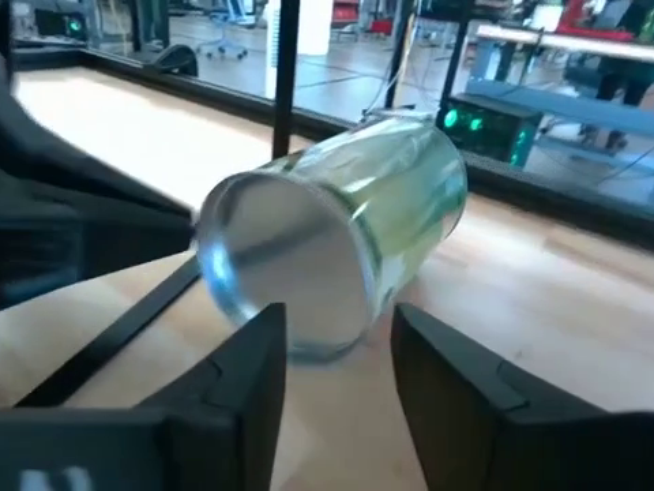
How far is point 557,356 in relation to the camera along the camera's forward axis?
0.588 feet

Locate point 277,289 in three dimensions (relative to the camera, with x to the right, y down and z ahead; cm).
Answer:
(-1.9, 1.6, 16.3)

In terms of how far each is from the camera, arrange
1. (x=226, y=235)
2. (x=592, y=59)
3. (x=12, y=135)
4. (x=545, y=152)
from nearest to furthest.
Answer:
(x=12, y=135) < (x=226, y=235) < (x=592, y=59) < (x=545, y=152)

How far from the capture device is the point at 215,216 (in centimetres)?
15.8

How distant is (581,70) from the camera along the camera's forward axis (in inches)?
108.69

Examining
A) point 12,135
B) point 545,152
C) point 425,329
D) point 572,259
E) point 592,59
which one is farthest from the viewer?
point 545,152

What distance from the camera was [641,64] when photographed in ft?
8.54

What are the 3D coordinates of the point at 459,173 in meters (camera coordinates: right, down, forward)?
(0.061, -0.033, 0.209)

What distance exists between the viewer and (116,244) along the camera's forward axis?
5.50 inches

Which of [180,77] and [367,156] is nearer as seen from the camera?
[367,156]

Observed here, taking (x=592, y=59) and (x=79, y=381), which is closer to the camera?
(x=79, y=381)

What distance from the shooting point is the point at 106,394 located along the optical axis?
13.8cm

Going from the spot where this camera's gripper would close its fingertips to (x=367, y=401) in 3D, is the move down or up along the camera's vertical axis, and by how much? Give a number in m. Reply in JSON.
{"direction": "down", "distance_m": 0.033}

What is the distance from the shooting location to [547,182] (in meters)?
0.30

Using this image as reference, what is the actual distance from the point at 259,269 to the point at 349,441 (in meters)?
0.07

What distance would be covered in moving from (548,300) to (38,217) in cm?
21.0

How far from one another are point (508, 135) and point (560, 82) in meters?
0.80

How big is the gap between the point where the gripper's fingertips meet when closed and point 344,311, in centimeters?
4.8

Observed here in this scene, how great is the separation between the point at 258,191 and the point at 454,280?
11.4cm

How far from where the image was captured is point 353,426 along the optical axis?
0.14 m

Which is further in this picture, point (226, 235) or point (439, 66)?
point (439, 66)

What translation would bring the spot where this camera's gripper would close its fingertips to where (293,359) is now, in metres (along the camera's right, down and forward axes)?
(-0.016, 0.022, 0.053)

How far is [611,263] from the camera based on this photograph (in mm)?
250

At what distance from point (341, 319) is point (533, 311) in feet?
0.33

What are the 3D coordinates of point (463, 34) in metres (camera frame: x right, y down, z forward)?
(0.862, -1.334, 2.858)

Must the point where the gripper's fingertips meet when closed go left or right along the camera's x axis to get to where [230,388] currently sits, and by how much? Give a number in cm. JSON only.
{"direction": "left", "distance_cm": 1.7}

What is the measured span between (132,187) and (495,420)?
133 mm
